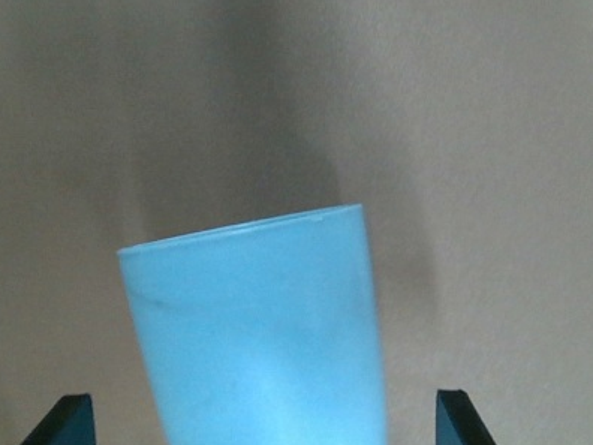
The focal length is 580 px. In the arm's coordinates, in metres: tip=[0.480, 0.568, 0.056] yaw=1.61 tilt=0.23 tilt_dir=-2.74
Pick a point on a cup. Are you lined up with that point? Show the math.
Cup: pixel (262, 382)
Going straight down, the gripper lands at: (266, 402)
Offset right in the picture ≈ 0.000 m
Offset up in the picture ≈ 0.006 m
Picture right, in the arm's axes = (cos(yaw), sin(yaw)) = (cos(1.61), sin(1.61)) = (-0.039, 0.999)
Picture up, in the arm's axes = (-sin(yaw), cos(yaw)) = (-0.999, -0.039)
Move = offset right × picture right + offset up × picture up = 0.000 × (-0.039, 0.999) + 0.006 × (-0.999, -0.039) = (-0.006, 0.000) m
New position = tip + move = (0.480, 0.568) + (-0.006, 0.000) = (0.474, 0.568) m
Length of the move = √((-0.006)² + 0.000²) = 0.006 m
Lined up (within 0.02 m)? 0.006 < 0.02, so yes
